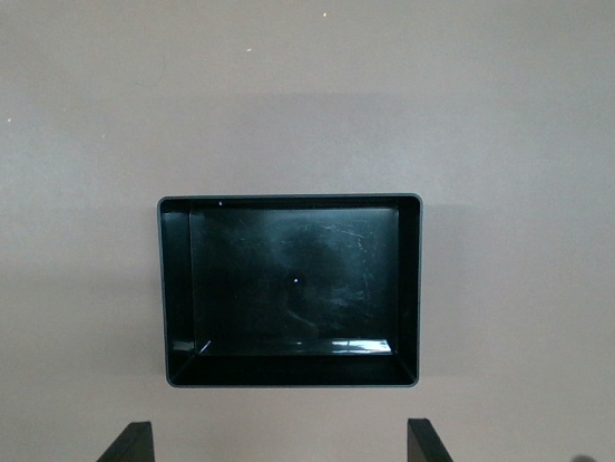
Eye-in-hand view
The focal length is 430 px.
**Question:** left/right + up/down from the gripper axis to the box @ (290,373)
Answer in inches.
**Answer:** 0.4 left, 5.0 down

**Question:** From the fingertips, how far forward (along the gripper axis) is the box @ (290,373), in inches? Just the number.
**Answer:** 16.0

